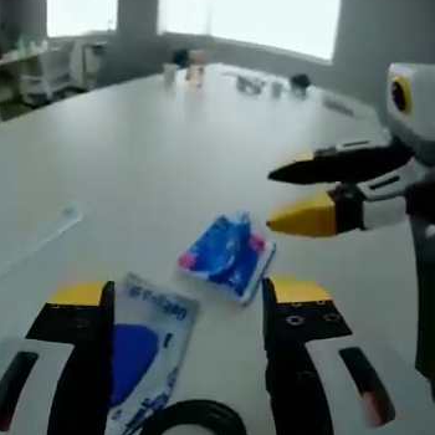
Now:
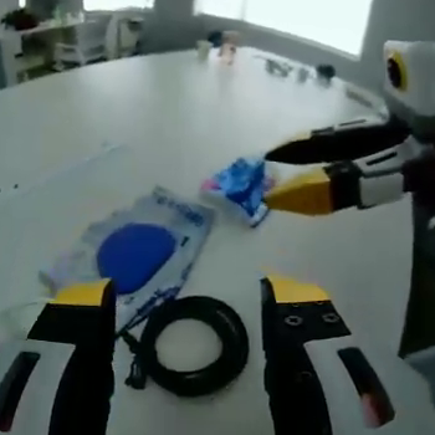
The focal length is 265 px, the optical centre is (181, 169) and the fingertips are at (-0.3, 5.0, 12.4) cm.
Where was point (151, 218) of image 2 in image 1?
[125, 316]
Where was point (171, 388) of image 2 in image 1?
out of view
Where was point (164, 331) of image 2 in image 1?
out of view
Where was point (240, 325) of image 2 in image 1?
[238, 421]
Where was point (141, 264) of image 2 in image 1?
[123, 370]
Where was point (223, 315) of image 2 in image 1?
[218, 416]
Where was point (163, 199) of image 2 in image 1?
[137, 289]
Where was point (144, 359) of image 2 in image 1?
out of view
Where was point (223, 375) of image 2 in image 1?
out of view
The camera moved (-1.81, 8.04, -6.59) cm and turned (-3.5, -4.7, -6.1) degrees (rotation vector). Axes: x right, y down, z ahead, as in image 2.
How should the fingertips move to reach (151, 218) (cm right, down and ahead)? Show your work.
Same point in image 1: (125, 316)
Lens distortion: too large to triangulate
Depth by eye: about 35.1 cm
Right of the camera = (x - centre x) * depth / focal length = (151 - 181) * 35.1 / 265 = -4.0 cm
Down from the camera = (y - centre y) * depth / focal length = (218 - 169) * 35.1 / 265 = 6.5 cm
From the fingertips = (right, down, depth) - fingertips = (-4.0, 6.5, 35.1) - (-0.3, 5.0, 12.4) = (-3.7, 1.5, 22.7) cm
Between the fingers? no
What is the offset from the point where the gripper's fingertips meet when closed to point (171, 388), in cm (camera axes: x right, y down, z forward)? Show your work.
Same point in image 1: out of view, so can't triangulate
Depth by eye: about 17.8 cm
Right of the camera: about -0.9 cm
Down from the camera: about 19.8 cm
From the fingertips = (right, down, depth) - fingertips = (-0.9, 19.8, 17.8) - (-0.3, 5.0, 12.4) = (-0.6, 14.8, 5.4) cm
Between the fingers? no
